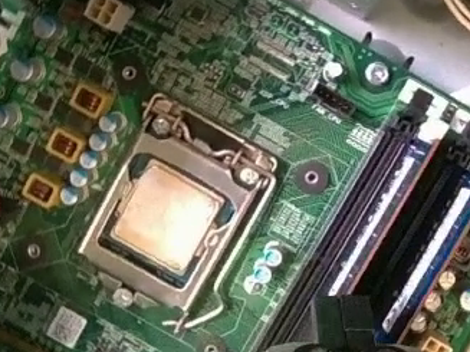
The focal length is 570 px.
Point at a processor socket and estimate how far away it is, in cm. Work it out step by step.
Position in the image: (190, 191)
Opposite edges: (132, 289), (221, 128)
Apparent span = √((221 - 132)² + (289 - 128)²) = 184 px
Physical span ≈ 6.7 cm
Distance = focal length · physical span / apparent span = 570 · 6.7 / 184 = 20.8 cm
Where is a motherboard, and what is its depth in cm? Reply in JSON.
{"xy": [137, 157], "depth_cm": 20.1}
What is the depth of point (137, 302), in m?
0.209
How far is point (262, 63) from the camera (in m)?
0.202
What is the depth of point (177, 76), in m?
0.203
